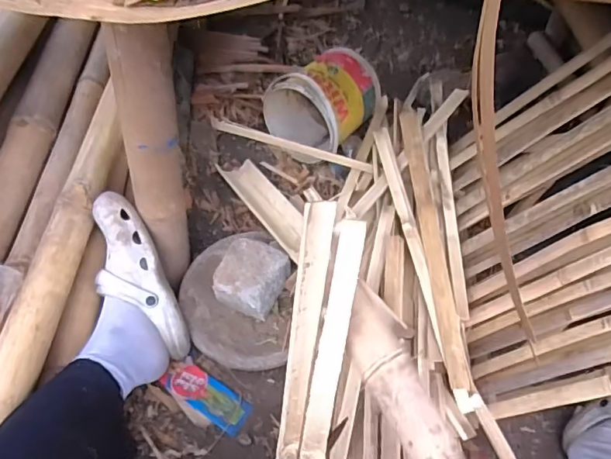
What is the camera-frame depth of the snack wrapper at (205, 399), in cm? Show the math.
Opposite edges: (170, 368), (244, 423)
Actual size parallel to the image plane ≈ 14.5 cm
Apparent size = √((244 − 170)² + (423 − 368)²) = 92 px
Focal length ≈ 520 px
Depth = focal length × actual size ÷ apparent size = 520 × 14.5 ÷ 92 = 82.0 cm
